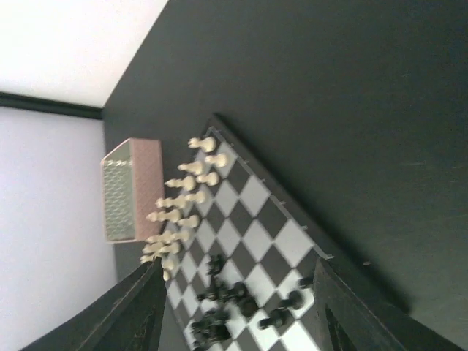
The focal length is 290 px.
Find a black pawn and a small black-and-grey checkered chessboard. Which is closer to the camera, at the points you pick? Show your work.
Black pawn: pixel (295, 301), depth ≈ 24.4 cm
Small black-and-grey checkered chessboard: pixel (247, 226), depth ≈ 30.2 cm
Comparison: 24.4 < 30.2
Closer to the camera: black pawn
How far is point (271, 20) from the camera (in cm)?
30.4
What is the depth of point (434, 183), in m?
0.188
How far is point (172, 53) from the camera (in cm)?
47.5
